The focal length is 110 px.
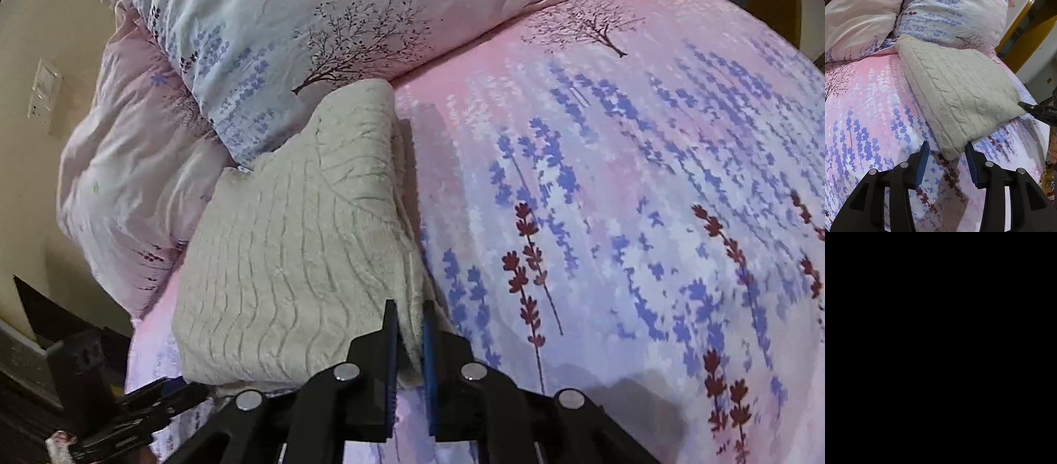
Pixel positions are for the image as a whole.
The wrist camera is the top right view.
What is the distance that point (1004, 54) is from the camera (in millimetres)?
1242

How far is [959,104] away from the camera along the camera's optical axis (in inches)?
4.57

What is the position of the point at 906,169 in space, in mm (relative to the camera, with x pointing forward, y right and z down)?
(72, -26, 40)

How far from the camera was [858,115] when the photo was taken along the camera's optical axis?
0.367ft

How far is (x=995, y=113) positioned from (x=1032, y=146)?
0.172 metres

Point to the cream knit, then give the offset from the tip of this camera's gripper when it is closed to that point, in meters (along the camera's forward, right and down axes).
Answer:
(958, 99), offset (-0.013, 0.011, -0.053)

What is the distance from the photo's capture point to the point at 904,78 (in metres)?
0.170

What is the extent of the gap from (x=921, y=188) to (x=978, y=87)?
145 mm

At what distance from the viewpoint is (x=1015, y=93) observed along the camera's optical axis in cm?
23.0

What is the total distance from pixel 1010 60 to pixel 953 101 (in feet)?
5.571

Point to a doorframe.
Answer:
(1028,32)

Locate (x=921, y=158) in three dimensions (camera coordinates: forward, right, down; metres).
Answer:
(0.088, -0.017, 0.036)

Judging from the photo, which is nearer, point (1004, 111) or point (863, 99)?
point (863, 99)

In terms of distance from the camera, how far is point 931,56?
0.151 meters

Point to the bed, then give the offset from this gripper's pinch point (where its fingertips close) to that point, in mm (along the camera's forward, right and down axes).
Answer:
(858, 110), offset (-16, -116, -42)

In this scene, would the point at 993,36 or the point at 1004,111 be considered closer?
the point at 1004,111

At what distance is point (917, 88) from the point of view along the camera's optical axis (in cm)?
13.3

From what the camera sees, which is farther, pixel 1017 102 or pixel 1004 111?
pixel 1017 102

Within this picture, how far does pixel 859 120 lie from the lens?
0.362 feet

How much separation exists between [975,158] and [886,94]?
0.139 meters
